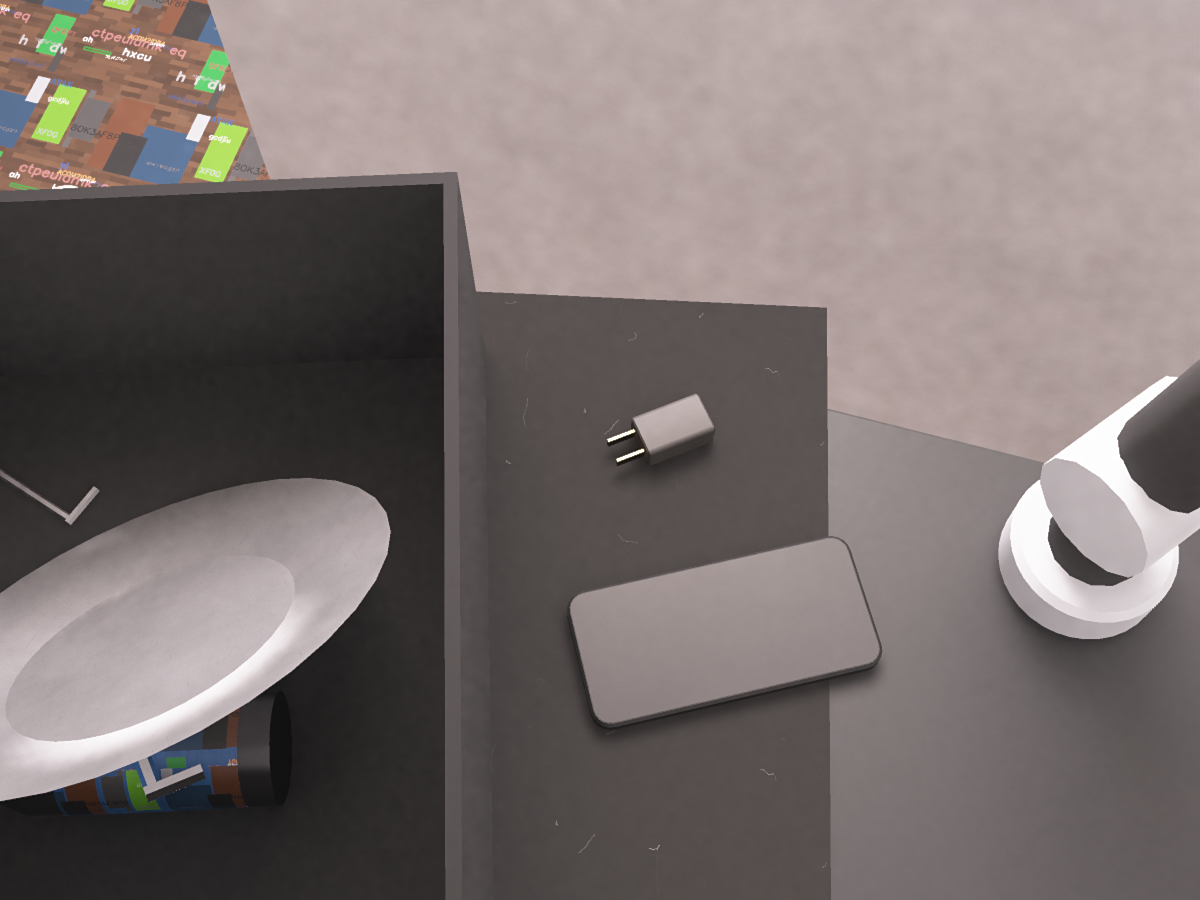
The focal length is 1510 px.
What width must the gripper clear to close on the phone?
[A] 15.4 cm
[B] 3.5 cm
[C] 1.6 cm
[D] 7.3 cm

[D]

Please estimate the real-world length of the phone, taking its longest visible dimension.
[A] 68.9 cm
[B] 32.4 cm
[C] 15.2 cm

[C]

